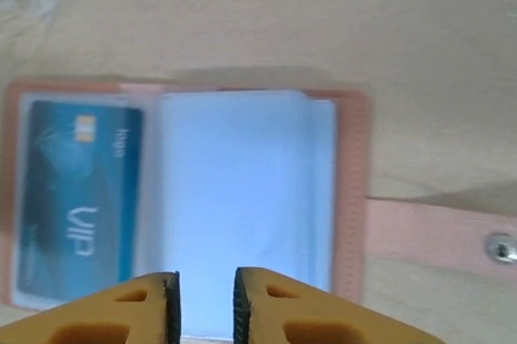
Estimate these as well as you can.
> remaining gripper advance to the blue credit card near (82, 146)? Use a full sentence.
Projected onto the approach axis, the distance from the fingertips to the blue credit card near (82, 146) comes to 108 millimeters.
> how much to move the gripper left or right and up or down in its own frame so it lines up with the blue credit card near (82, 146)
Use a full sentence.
It's 55 millimeters to the left and 30 millimeters down in the gripper's frame.
